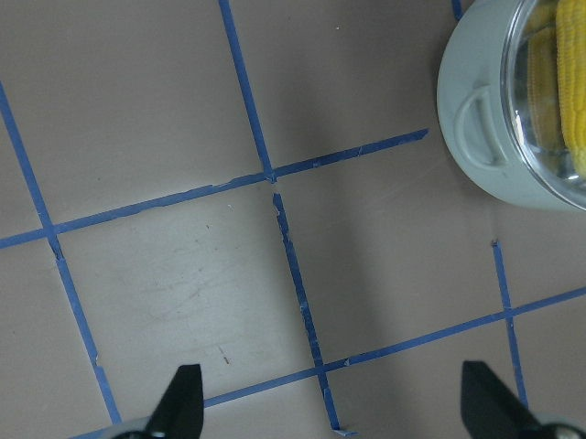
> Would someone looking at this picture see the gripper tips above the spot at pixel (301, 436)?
yes
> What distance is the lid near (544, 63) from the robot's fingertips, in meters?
approx. 0.430 meters
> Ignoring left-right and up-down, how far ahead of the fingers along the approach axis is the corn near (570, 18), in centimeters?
approx. 25.8 centimeters
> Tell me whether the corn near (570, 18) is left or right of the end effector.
right
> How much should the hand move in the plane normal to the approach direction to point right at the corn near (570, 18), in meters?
right: 0.241 meters, up: 0.218 meters
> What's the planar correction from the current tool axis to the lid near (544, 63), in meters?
right: 0.242 meters, up: 0.188 meters
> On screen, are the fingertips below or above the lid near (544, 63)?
below
